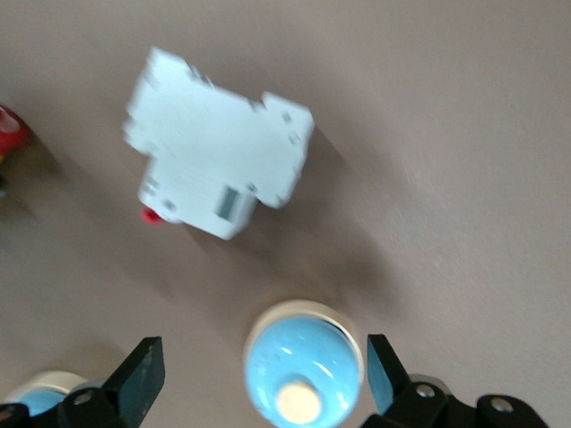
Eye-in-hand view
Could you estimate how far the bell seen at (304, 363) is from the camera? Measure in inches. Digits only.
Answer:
6.4
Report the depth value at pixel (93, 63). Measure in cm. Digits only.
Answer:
18.7
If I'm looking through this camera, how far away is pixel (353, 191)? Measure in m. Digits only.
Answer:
0.180
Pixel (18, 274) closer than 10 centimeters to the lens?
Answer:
No
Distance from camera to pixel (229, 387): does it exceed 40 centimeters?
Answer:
No
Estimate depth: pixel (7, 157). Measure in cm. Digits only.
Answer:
20.0
